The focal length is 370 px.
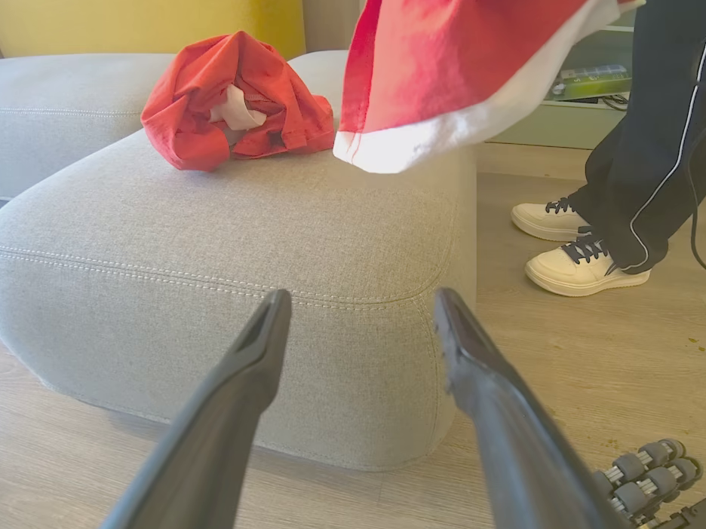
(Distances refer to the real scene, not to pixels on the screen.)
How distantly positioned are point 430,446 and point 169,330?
0.972ft

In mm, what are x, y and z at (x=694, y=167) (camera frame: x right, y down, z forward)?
(557, -158, 555)

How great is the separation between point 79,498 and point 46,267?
1.169ft

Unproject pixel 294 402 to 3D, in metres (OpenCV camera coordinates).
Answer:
(-0.055, 0.130, 0.356)

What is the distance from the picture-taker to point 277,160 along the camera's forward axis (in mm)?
432

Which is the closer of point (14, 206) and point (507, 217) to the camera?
point (14, 206)

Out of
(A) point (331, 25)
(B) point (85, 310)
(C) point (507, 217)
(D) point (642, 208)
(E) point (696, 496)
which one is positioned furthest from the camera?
(A) point (331, 25)

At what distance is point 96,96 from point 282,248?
0.753 metres

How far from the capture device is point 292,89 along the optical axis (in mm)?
411

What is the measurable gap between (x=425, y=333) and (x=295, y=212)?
0.548ft

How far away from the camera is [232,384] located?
0.255ft

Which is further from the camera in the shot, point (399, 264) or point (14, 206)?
point (14, 206)

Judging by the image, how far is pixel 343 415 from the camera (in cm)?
35.2

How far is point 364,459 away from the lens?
0.399m

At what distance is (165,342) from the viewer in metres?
0.360

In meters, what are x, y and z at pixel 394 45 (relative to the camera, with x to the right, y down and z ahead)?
(0.020, -0.108, 0.178)

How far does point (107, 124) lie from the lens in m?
0.759

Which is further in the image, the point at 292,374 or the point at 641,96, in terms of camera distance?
the point at 641,96

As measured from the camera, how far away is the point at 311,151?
44.3cm

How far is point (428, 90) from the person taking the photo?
170mm

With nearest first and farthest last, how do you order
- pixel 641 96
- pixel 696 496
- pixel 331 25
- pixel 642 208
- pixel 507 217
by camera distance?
pixel 696 496 → pixel 641 96 → pixel 642 208 → pixel 507 217 → pixel 331 25

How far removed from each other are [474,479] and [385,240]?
0.391 m

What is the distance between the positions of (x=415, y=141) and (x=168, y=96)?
11.44 inches
